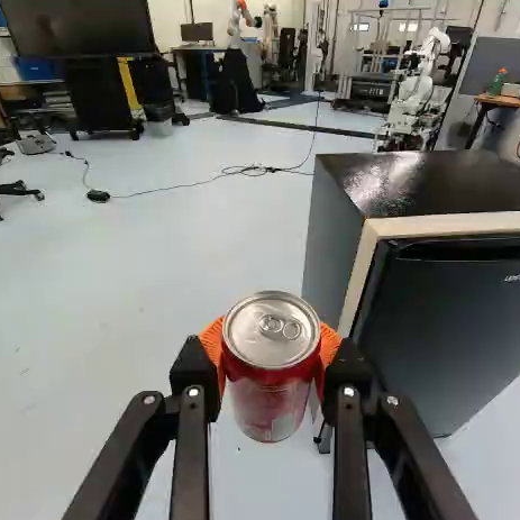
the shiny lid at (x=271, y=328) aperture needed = 6.0 cm.
